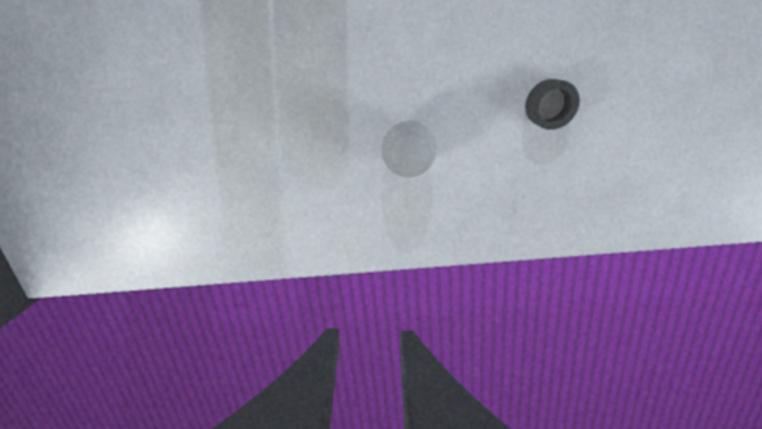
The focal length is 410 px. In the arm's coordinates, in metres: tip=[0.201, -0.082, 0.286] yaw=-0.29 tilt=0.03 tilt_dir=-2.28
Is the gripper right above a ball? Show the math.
Ball: pixel (408, 148)
Spot straight below the gripper: (379, 144)
Offset right in the picture ≈ 0.029 m
Offset up in the picture ≈ 0.009 m
Picture right, in the arm's axes = (cos(yaw), sin(yaw)) = (cos(-0.29), sin(-0.29)) = (0.958, -0.286)
Picture up, in the arm's axes = (-sin(yaw), cos(yaw)) = (0.286, 0.958)
Move = offset right × picture right + offset up × picture up = 0.029 × (0.958, -0.286) + 0.009 × (0.286, 0.958) = (0.030, 0.000) m
Goal = tip + move = (0.201, -0.082) + (0.030, 0.000) = (0.231, -0.082) m
Distance to move = √(0.030² + 0.000²) = 0.030 m
Lined up (within 0.02 m)? 0.030 ≥ 0.02, so no
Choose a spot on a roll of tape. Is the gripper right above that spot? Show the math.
Roll of tape: pixel (564, 112)
Spot straight below the gripper: (379, 144)
Offset right in the picture ≈ 0.188 m
Offset up in the picture ≈ 0.041 m
Picture right, in the arm's axes = (cos(yaw), sin(yaw)) = (cos(-0.29), sin(-0.29)) = (0.958, -0.286)
Picture up, in the arm's axes = (-sin(yaw), cos(yaw)) = (0.286, 0.958)
Move = offset right × picture right + offset up × picture up = 0.188 × (0.958, -0.286) + 0.041 × (0.286, 0.958) = (0.192, -0.014) m
Goal = tip + move = (0.201, -0.082) + (0.192, -0.014) = (0.393, -0.096) m
Distance to move = √(0.192² + (-0.014)²) = 0.193 m
Lined up (within 0.02 m)? 0.193 ≥ 0.02, so no
